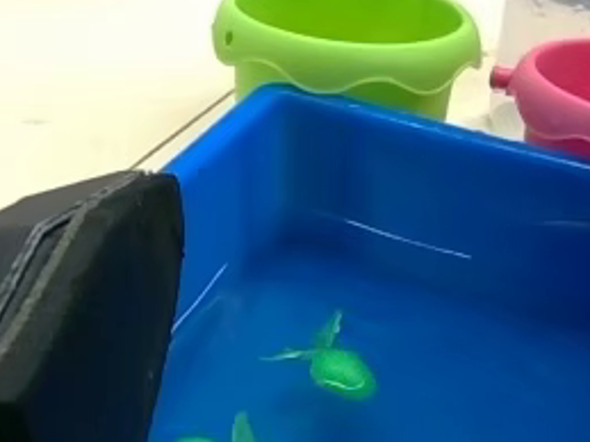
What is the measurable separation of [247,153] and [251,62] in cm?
5.2

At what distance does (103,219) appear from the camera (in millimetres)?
77

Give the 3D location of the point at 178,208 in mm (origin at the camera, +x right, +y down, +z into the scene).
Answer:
(-12, -1, 100)

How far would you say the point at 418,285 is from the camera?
0.349 meters

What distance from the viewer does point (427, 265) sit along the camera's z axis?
0.347 m

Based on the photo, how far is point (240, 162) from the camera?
0.322 metres

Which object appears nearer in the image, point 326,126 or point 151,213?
point 151,213

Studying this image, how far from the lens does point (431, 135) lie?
33.0 cm

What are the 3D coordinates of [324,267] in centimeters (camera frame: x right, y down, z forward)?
(1.2, 1.9, 35.7)

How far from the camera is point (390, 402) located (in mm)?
293

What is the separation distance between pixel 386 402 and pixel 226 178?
0.309 ft

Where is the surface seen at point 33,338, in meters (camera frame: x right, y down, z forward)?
(-0.018, 0.008, 0.064)

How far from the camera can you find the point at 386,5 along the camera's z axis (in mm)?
434

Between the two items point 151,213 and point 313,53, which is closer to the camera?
point 151,213

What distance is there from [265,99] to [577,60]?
0.148m

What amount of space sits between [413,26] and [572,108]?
0.410 feet

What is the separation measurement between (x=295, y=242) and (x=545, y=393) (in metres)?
0.117

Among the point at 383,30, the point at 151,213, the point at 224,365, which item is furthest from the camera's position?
the point at 383,30

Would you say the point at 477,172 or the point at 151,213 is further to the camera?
the point at 477,172

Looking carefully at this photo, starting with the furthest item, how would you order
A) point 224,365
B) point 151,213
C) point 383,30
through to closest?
point 383,30, point 224,365, point 151,213

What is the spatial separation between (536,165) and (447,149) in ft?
0.110

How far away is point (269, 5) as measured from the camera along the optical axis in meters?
0.420

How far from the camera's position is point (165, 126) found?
48.5 centimetres
